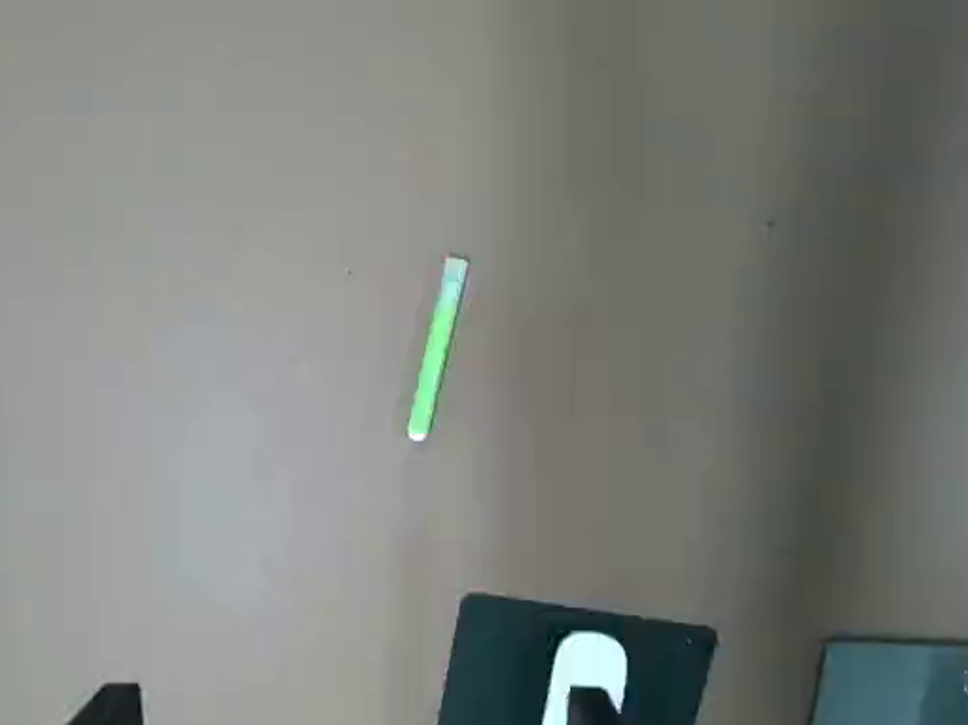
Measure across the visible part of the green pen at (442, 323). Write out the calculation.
True span ≈ 13.7 cm
Endpoints: (417, 440), (458, 256)
Span in the image = sqrt((458 - 417)^2 + (440 - 256)^2) = 189 px
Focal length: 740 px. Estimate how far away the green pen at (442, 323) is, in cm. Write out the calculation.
Depth = focal length * true span / span in the image = 740 * 13.7 / 189 = 53.6 cm
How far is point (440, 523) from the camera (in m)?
0.568
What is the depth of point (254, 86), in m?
0.503
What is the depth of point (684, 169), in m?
0.511
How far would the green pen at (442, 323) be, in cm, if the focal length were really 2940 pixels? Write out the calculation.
Depth = focal length * true span / span in the image = 2940 * 13.7 / 189 = 213.1 cm
